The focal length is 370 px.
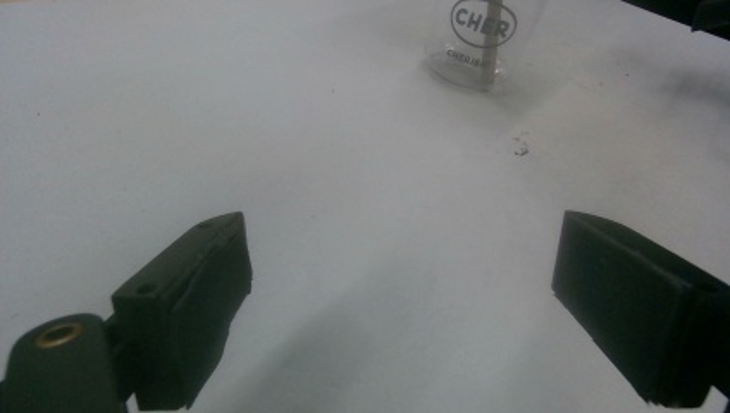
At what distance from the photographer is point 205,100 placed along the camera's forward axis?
0.225m

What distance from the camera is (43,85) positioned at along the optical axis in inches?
8.34

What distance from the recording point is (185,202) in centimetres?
17.0

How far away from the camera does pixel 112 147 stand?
18.8cm

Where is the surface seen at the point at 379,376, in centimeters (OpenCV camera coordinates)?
(0.6, 6.1, 13.2)

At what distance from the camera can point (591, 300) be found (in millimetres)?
82

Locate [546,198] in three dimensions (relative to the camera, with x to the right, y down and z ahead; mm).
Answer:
(106, -4, 214)

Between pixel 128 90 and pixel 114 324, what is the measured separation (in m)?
0.208

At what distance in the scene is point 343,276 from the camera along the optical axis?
15.8 cm

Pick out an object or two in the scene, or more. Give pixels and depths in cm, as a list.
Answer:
- jar (482, 38): 24.5 cm

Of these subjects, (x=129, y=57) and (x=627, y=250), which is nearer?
(x=627, y=250)

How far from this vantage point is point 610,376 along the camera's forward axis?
0.482 ft

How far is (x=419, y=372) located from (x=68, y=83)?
249 millimetres

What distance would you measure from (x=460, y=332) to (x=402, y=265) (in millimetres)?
37

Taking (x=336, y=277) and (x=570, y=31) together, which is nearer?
(x=336, y=277)

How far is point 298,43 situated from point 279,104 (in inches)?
3.27

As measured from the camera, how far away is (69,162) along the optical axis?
0.579ft
